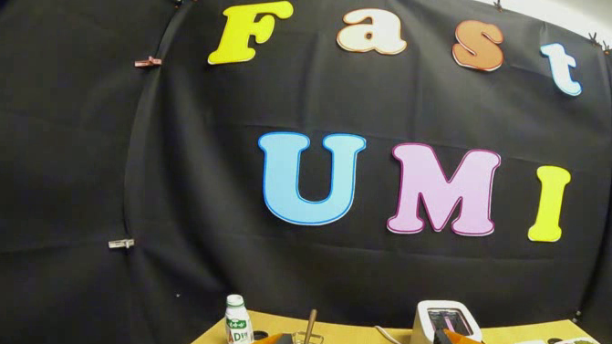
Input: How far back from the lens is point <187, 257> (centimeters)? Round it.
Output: Estimated at 94 cm.
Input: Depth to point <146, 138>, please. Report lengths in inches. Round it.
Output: Depth: 39 in.
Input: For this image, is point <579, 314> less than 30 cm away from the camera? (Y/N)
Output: N.
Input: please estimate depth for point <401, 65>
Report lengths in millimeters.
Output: Depth: 881 mm.
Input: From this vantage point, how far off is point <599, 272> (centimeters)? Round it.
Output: Estimated at 63 cm.
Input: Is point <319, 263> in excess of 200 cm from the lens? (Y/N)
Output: N.
